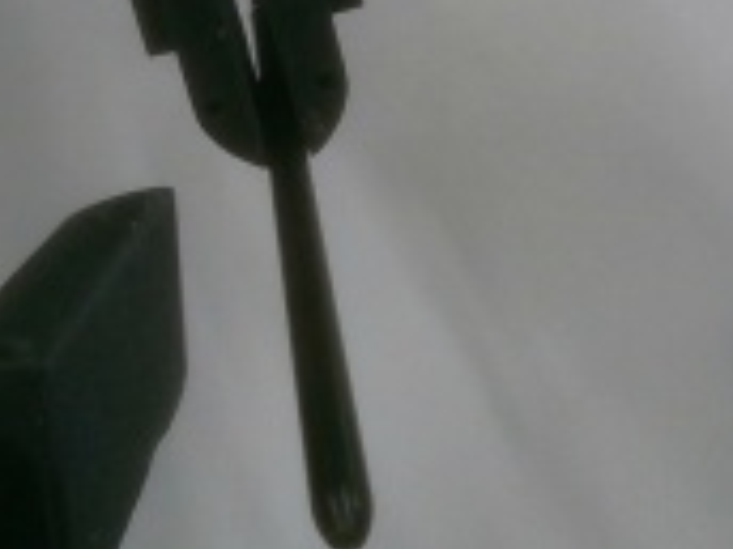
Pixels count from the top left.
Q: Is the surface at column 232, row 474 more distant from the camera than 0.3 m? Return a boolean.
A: false
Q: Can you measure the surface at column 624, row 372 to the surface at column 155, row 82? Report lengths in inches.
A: approx. 6.7 in
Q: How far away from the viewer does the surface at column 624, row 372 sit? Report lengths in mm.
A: approx. 207 mm
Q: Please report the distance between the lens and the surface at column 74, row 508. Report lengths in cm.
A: approx. 6.7 cm
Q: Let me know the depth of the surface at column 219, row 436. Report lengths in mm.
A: approx. 201 mm
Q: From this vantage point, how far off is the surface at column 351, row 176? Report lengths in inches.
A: approx. 10.1 in
